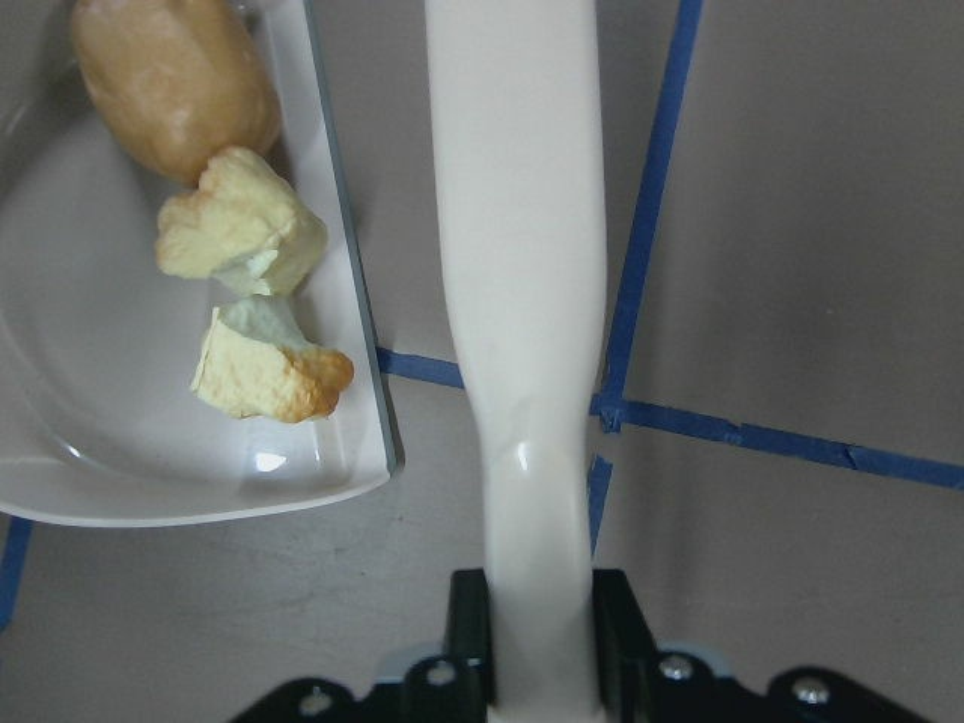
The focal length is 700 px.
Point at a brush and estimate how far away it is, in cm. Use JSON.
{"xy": [515, 271], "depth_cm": 16.0}
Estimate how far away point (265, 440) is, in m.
0.277
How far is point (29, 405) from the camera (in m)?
0.280
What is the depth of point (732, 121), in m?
0.277
